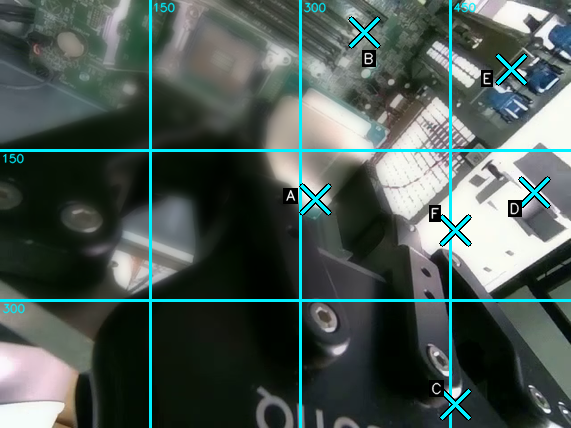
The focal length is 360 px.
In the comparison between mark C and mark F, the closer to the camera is mark C.
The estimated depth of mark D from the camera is 16.6 inches.
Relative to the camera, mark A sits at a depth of 6.4 inches.
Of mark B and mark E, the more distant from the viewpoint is mark B.
